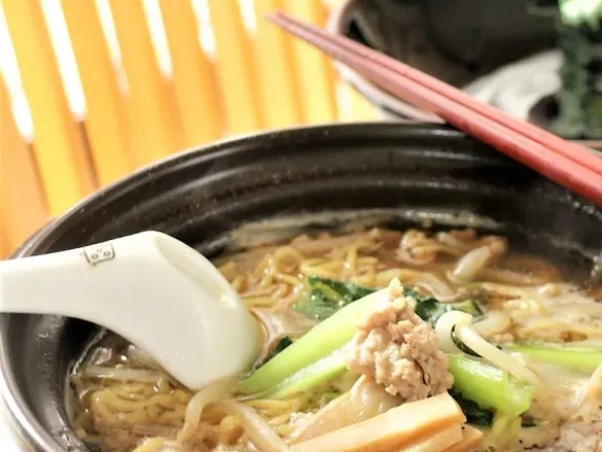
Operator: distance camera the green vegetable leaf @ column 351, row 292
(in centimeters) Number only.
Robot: 40.7
